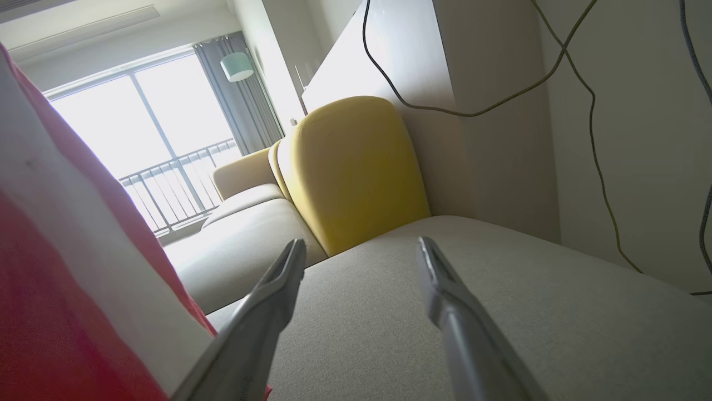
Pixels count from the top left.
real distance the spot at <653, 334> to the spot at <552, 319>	0.076 metres
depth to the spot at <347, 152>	0.646 metres
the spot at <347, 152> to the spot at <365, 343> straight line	0.432 metres
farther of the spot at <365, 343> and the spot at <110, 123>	The spot at <110, 123>
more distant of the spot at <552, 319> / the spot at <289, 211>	The spot at <289, 211>
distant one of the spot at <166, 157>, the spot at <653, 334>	The spot at <166, 157>
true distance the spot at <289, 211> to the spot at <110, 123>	2.791 metres
